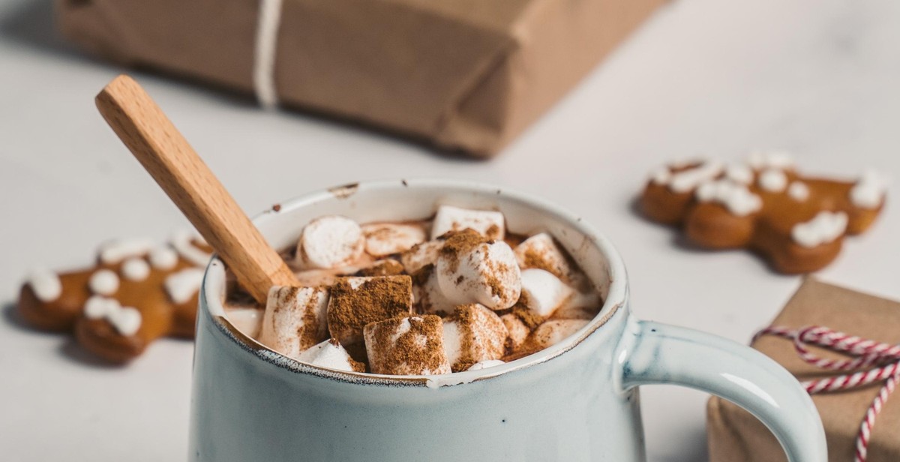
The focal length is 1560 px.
Q1. How much distance separates the camera from the marshmallow located at x=406, y=346? A rough figure will do. Use a full sentence.
A1. The camera sees the marshmallow located at x=406, y=346 at a depth of 29 cm.

Q2. Distance of the wooden spoon located at x=193, y=187 from the lens? A rough figure will do. Use a full sentence.
A2. From the lens, the wooden spoon located at x=193, y=187 is about 31 cm away.

Q3. Determine the length of the mug rim. A rough figure will do. Use a full sentence.
A3. The actual length of the mug rim is close to 8 cm.

